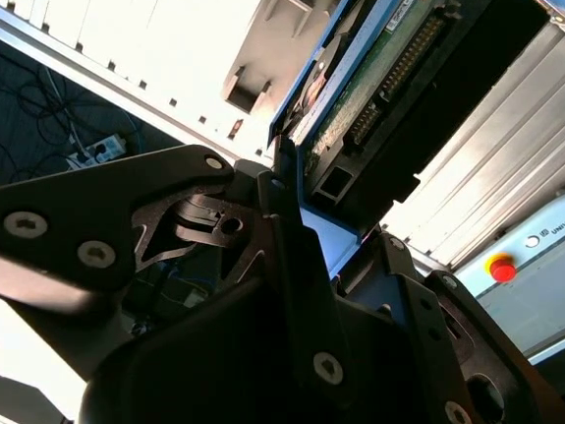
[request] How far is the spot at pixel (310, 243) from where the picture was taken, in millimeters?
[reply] approximately 96 millimeters
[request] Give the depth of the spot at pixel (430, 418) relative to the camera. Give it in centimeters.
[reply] approximately 7.1 centimeters
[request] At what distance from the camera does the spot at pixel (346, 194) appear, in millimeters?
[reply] approximately 129 millimeters
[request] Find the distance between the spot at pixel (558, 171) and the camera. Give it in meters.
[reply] approximately 0.475 meters
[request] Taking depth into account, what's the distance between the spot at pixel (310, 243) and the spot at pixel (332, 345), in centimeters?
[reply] approximately 2.9 centimeters
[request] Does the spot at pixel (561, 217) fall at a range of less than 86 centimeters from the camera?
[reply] yes
